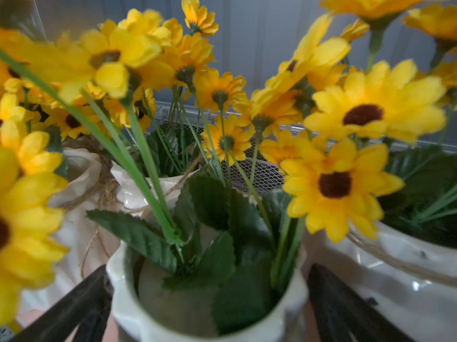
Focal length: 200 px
The gripper needs to line up with the pot located at column 436, row 312; what side-to-side move does that take (inches)? A rough figure will do.
Answer:
4 inches to the right
Quick one: depth of the pot located at column 436, row 312 (inches)? A rough figure will do.
Answer:
4 inches
